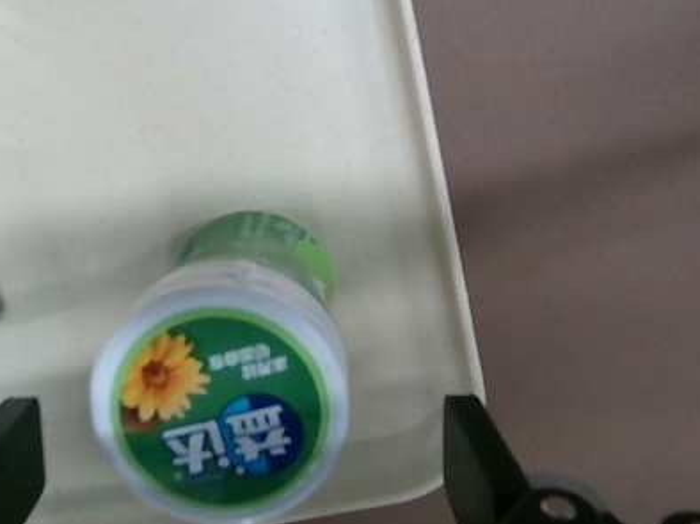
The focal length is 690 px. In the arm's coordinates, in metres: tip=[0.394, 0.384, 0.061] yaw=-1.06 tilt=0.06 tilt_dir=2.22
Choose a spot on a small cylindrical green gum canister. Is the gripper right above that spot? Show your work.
Small cylindrical green gum canister: at (219, 388)
Where the gripper would land: (249, 403)
Error right in the image ~ -0.004 m
Error up in the image ~ 0.010 m
Image right, in the arm's axes = (cos(yaw), sin(yaw)) = (cos(-1.06), sin(-1.06)) = (0.489, -0.872)
Image up, in the arm's axes = (-sin(yaw), cos(yaw)) = (0.872, 0.489)
Move = error right * image right + error up * image up = -0.004 * (0.489, -0.872) + 0.010 * (0.872, 0.489) = (0.007, 0.008) m
Target = tip + move = (0.394, 0.384) + (0.007, 0.008) = (0.401, 0.392) m
Distance to move = sqrt(0.007**2 + 0.008**2) = 0.011 m
Lined up (within 0.02 m)? 0.011 < 0.02, so yes
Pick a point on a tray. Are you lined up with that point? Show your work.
Tray: at (183, 47)
Where the gripper would land: (249, 403)
Error right in the image ~ -0.026 m
Error up in the image ~ 0.082 m
Image right, in the arm's axes = (cos(yaw), sin(yaw)) = (cos(-1.06), sin(-1.06)) = (0.489, -0.872)
Image up, in the arm's axes = (-sin(yaw), cos(yaw)) = (0.872, 0.489)
Move = error right * image right + error up * image up = -0.026 * (0.489, -0.872) + 0.082 * (0.872, 0.489) = (0.059, 0.063) m
Target = tip + move = (0.394, 0.384) + (0.059, 0.063) = (0.453, 0.447) m
Distance to move = sqrt(0.059**2 + 0.063**2) = 0.086 m
Lined up (within 0.02 m)? 0.086 >= 0.02, so no
